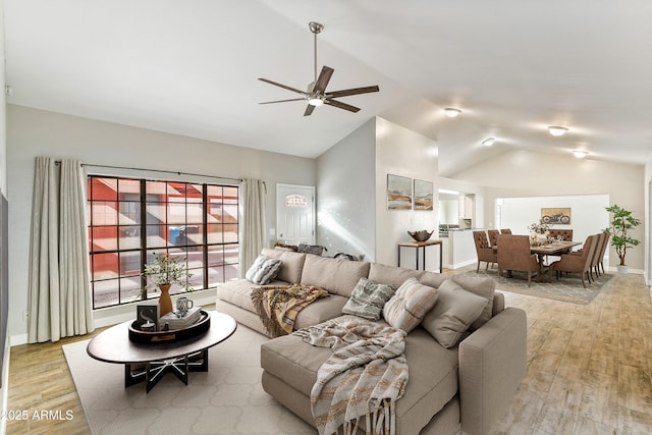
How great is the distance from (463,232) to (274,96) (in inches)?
264

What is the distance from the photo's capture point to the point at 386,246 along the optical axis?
5.70 metres

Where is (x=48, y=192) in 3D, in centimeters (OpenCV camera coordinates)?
(-317, -29, 355)

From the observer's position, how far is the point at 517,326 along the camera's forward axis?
7.73ft

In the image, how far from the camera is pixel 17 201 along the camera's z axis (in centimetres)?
344

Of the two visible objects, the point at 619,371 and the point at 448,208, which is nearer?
the point at 619,371

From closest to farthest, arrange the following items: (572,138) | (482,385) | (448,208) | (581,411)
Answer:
(482,385)
(581,411)
(572,138)
(448,208)

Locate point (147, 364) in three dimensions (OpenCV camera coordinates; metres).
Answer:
(-1.40, 1.15, 2.44)

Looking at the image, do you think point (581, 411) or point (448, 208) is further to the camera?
point (448, 208)

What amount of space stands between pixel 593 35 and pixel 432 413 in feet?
8.99

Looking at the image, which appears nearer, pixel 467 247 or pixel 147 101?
pixel 147 101

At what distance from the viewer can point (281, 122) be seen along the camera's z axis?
16.3 feet

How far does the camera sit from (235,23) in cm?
298

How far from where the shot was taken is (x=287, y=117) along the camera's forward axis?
4.85 metres

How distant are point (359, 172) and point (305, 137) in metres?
1.17

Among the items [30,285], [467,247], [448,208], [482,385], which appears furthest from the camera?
[448,208]

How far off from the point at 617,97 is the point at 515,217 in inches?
299

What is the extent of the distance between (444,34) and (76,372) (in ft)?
14.8

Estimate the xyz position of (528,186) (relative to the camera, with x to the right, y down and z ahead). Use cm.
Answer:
(594, -90, 914)

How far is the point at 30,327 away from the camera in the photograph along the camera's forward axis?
3473 mm

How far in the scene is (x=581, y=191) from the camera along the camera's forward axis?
8.30 m

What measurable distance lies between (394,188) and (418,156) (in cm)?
119

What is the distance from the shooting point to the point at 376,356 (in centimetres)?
197
